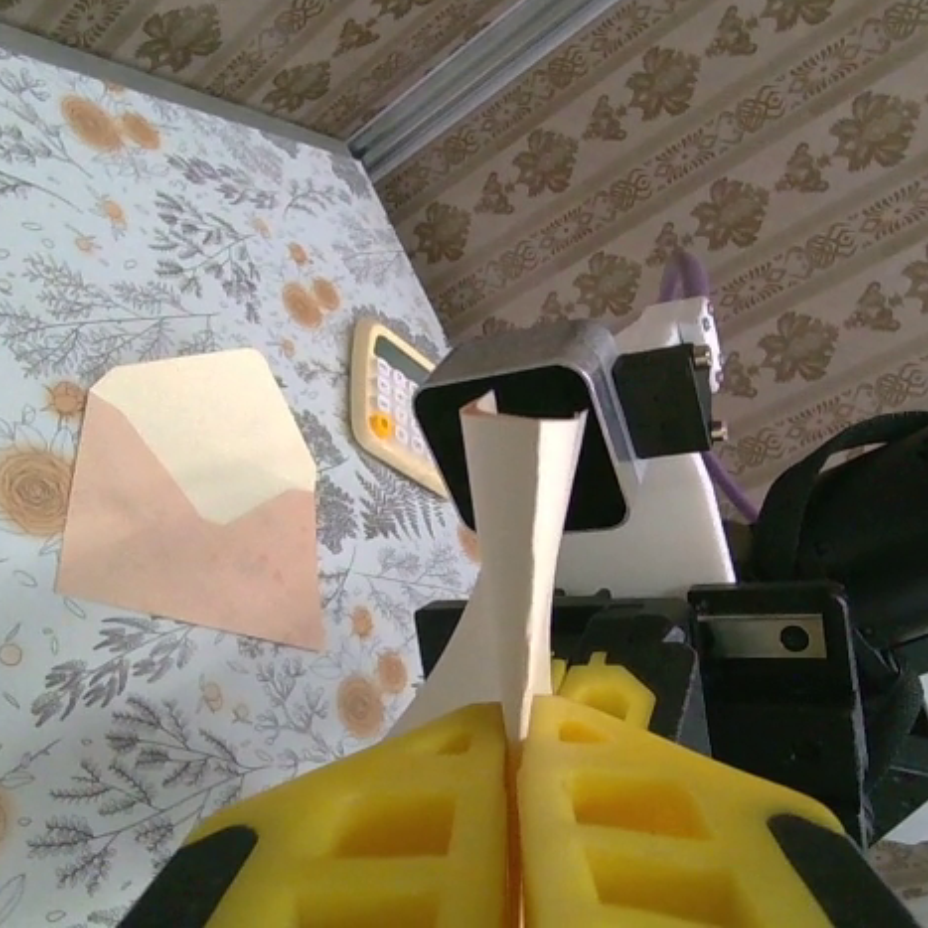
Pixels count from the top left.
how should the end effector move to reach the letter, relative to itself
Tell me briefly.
To get to the letter: 0.001 m to the right, 0.027 m up and 0.001 m forward.
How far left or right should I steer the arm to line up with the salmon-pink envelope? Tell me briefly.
Close to 0.175 m to the left.
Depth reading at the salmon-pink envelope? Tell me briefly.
About 0.419 m.
